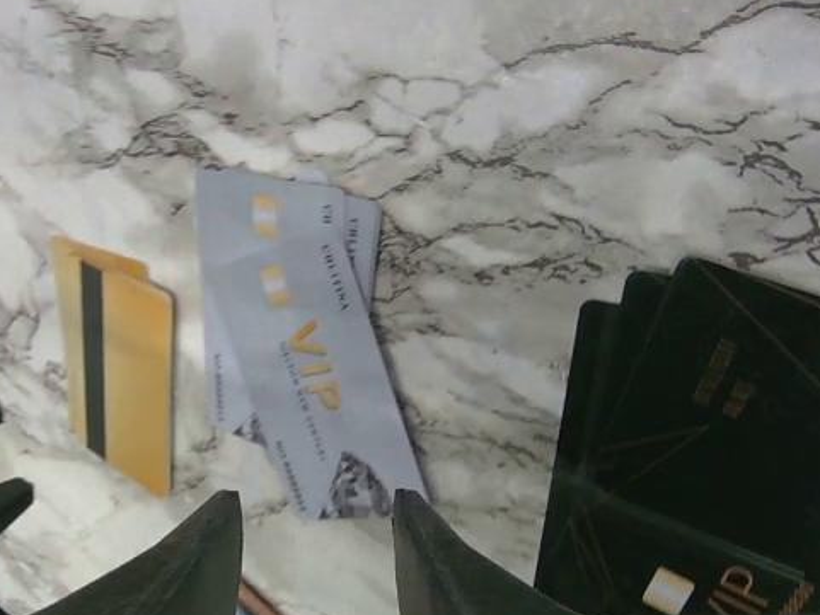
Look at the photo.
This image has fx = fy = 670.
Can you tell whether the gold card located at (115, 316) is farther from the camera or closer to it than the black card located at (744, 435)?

farther

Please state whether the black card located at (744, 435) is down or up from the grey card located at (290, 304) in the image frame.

down

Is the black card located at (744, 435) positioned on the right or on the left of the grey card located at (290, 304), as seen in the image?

right

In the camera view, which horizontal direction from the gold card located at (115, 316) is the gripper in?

right

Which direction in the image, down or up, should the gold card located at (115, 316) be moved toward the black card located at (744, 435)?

down

